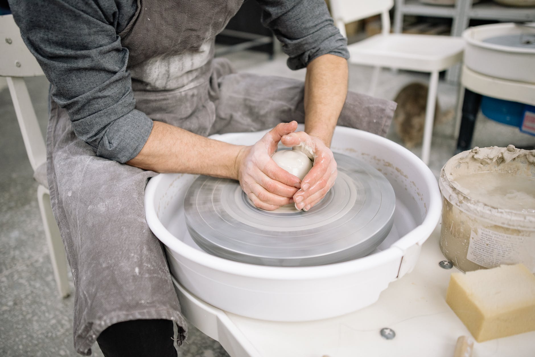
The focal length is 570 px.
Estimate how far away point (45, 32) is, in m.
0.869
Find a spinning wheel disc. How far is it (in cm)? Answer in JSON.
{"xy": [298, 229], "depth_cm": 90.7}
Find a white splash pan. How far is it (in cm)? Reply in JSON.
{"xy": [314, 279], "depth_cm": 76.4}
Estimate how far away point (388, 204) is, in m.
0.948
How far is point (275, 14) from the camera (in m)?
1.181
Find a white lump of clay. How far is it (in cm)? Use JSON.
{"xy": [293, 162], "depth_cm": 96.6}
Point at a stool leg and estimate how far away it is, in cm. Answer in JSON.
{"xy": [53, 242], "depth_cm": 129.2}
